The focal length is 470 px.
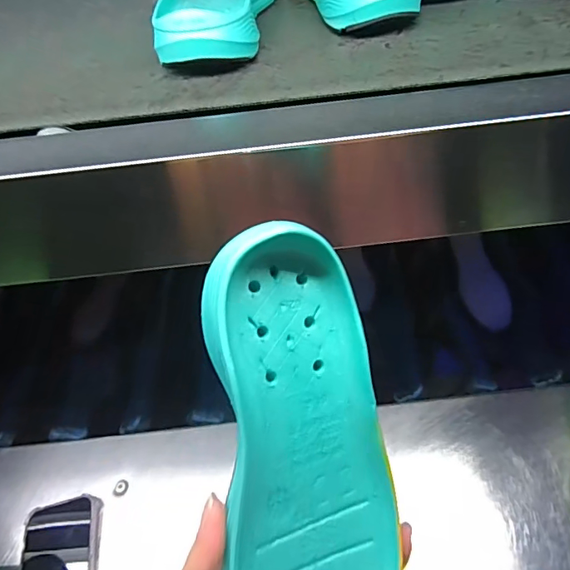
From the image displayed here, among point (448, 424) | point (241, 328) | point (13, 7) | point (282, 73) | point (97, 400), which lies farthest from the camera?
point (97, 400)

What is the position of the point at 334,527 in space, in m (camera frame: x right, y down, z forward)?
(0.025, 0.120, 0.244)

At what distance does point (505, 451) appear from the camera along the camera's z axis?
54.3 centimetres

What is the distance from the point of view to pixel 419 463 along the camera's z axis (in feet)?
1.819

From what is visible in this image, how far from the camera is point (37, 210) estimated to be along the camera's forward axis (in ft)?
1.943

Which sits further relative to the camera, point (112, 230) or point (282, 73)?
point (112, 230)

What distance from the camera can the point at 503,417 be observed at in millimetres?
569

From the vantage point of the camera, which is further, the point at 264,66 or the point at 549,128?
the point at 549,128

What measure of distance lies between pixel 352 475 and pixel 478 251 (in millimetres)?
550

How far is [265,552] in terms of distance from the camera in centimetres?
23.1

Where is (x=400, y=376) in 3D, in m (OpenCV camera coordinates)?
(0.168, 0.130, 0.676)

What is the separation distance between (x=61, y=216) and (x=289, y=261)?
18.57 inches

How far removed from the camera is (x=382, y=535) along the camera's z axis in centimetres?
24.6

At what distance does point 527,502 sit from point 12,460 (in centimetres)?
61.9

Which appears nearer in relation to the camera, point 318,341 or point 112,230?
point 318,341

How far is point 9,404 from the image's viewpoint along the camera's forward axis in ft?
2.435

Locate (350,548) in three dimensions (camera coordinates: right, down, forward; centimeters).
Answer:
(3.4, 13.0, 24.3)

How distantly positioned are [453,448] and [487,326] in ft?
0.697

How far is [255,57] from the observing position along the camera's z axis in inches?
13.56

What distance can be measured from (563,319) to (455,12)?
0.493 metres

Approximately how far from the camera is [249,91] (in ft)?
1.035

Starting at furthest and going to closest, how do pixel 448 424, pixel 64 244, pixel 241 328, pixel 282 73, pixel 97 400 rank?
pixel 97 400 → pixel 64 244 → pixel 448 424 → pixel 282 73 → pixel 241 328

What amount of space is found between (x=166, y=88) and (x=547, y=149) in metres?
0.551
